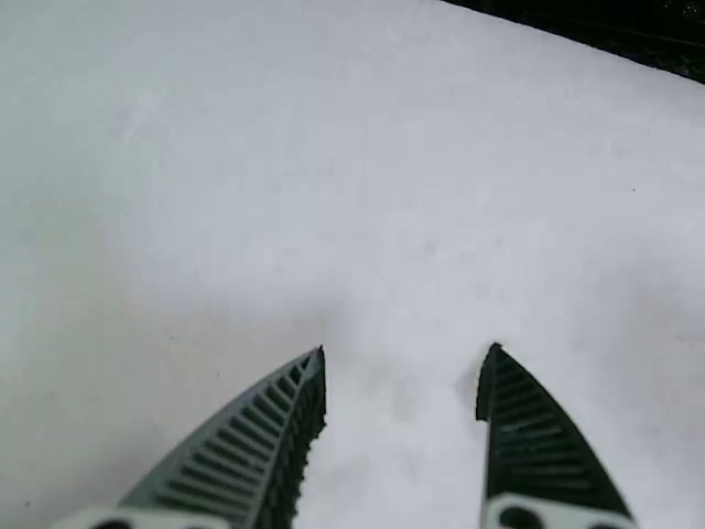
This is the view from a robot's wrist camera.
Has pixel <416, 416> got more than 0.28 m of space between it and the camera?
no
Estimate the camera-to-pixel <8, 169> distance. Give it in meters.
0.218 m
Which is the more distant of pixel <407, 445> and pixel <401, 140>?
pixel <401, 140>
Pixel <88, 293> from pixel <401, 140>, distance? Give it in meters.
0.154 m
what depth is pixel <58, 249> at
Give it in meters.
0.201 m
